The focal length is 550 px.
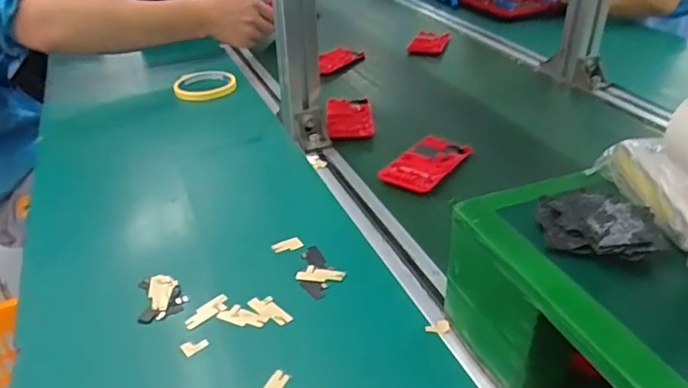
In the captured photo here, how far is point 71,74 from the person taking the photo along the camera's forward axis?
0.921 meters

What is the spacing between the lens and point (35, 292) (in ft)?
3.902

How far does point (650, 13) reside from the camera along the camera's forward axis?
1040 millimetres

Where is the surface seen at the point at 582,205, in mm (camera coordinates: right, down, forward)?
(148, 7, 338)

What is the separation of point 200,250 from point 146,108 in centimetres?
37.9

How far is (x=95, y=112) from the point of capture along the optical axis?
0.874m

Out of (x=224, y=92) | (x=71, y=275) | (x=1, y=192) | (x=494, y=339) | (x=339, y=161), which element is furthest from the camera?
(x=71, y=275)

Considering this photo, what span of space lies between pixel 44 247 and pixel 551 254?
1.121 m

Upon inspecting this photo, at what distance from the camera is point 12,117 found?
102.2cm

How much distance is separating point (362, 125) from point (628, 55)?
62.1 centimetres

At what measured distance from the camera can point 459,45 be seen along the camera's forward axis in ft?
3.104

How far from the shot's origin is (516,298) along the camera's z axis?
0.348 meters

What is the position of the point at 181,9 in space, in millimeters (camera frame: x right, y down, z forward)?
(-255, -291, 860)

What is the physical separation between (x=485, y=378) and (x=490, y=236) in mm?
105

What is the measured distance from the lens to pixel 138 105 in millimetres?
845

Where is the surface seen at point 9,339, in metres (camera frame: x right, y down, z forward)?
(-0.594, 0.258, 0.968)

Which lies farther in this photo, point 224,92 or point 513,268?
point 224,92

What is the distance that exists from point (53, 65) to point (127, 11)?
0.605 feet

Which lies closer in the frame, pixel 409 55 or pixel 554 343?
pixel 554 343

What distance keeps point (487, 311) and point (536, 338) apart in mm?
48

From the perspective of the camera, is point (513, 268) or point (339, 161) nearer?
point (513, 268)

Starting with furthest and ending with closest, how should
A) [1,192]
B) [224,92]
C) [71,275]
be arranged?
[71,275], [1,192], [224,92]

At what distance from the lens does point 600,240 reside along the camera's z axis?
1.033 ft
